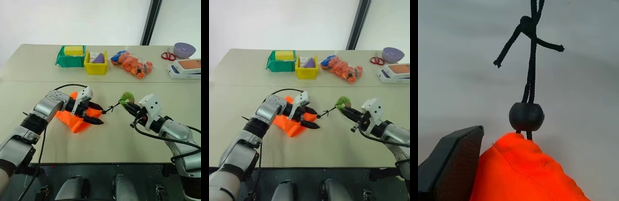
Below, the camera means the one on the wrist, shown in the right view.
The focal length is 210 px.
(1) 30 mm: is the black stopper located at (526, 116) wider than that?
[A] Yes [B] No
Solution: [B] No
